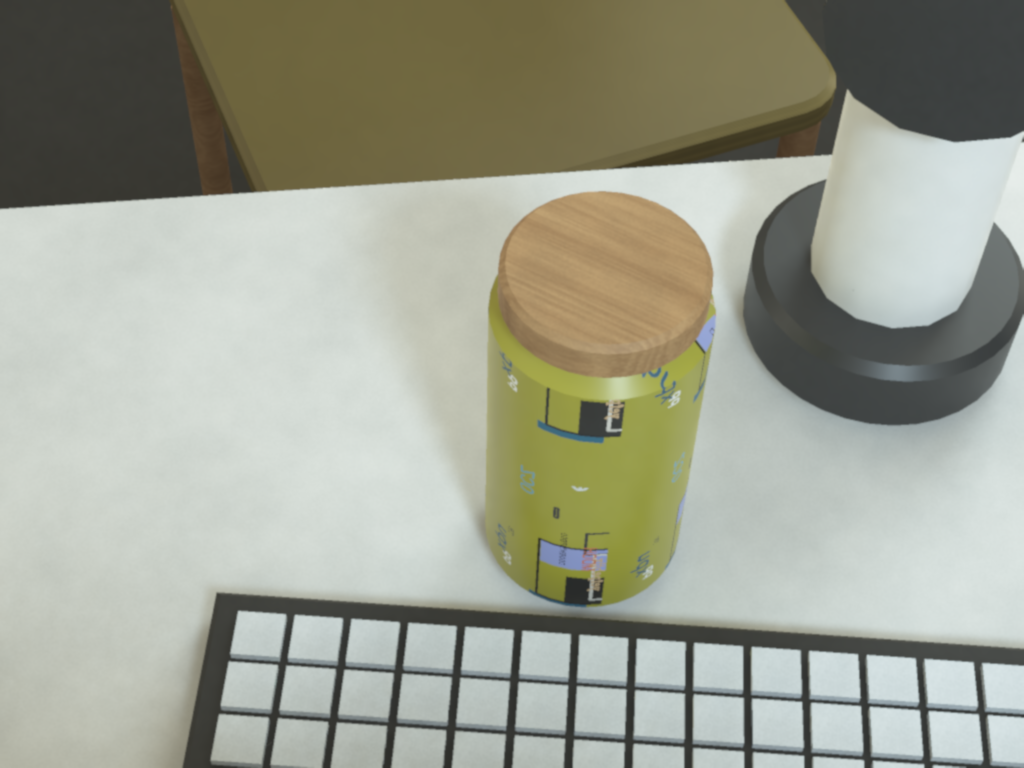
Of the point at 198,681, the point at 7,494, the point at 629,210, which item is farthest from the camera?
the point at 7,494

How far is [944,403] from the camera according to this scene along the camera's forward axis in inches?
25.88

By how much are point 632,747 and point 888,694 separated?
0.086 m

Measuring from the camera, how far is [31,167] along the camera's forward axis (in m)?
1.884

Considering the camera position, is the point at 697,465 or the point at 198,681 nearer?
the point at 198,681

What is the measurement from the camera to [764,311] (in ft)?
2.174

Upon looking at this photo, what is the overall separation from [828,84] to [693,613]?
78.4 cm

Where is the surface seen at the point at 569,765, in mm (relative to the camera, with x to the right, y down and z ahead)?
(18, 121, 567)

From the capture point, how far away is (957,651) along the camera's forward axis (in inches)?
23.42

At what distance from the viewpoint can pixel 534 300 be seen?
1.683 ft

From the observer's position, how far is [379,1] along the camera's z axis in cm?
136.5

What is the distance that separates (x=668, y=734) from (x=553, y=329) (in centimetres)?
14.8

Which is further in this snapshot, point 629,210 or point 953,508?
point 953,508

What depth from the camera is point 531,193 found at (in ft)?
2.416

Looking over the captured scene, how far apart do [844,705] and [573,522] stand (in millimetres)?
107

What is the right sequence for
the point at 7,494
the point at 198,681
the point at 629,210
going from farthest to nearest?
the point at 7,494, the point at 198,681, the point at 629,210

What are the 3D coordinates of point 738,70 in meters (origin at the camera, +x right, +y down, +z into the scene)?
(0.168, -0.233, 1.326)

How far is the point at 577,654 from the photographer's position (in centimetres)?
59.1

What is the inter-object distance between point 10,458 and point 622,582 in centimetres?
22.9

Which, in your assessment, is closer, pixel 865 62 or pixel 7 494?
pixel 865 62

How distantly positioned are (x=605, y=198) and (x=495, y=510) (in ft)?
0.396

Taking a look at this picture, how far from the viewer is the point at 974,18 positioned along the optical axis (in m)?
0.520

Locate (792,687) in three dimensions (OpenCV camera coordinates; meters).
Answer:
(0.091, 0.099, 0.582)
